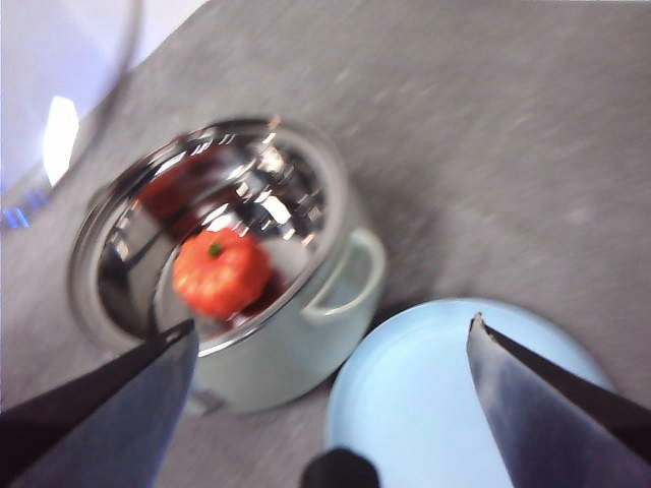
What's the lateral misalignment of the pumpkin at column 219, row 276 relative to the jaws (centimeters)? 9.0 centimeters left
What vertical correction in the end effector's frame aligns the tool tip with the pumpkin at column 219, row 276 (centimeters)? 8.3 centimeters down
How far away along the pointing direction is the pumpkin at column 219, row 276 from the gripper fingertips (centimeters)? 21.3 centimeters
